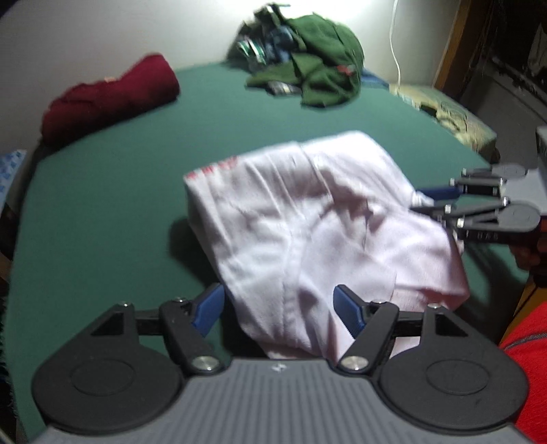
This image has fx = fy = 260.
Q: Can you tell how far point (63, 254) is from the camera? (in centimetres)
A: 19.4 cm.
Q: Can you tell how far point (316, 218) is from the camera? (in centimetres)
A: 20.3 cm.
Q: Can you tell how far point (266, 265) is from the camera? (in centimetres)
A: 17.5 cm.
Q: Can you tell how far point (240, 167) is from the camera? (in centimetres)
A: 21.3 cm.
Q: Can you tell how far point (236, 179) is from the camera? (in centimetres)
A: 21.0 cm.
